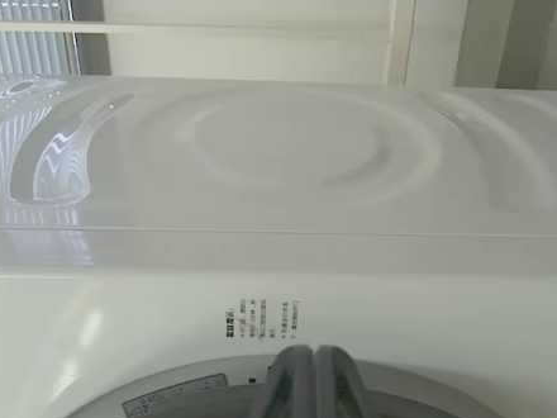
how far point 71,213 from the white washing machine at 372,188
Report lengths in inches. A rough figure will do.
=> 8
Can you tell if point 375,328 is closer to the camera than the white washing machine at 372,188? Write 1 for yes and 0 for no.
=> 1
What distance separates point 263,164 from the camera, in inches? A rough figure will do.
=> 19
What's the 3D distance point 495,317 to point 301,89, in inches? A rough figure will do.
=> 14
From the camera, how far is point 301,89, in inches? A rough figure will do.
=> 26
